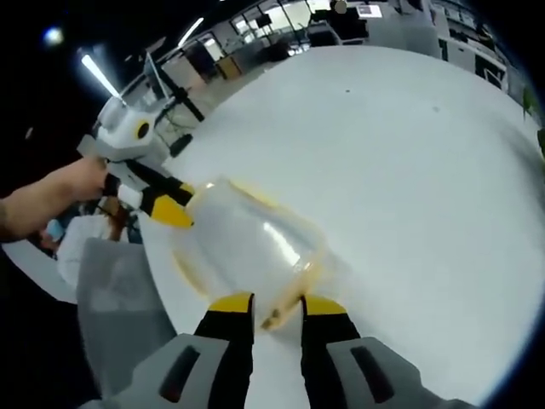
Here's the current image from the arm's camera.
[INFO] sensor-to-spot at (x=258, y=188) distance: 289 mm
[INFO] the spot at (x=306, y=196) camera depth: 246 mm
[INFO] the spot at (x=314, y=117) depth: 329 mm
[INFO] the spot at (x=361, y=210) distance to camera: 203 mm
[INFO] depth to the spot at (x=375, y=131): 250 mm
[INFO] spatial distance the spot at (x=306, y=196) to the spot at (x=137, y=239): 823 mm
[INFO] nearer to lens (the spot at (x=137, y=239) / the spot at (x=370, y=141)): The spot at (x=370, y=141)
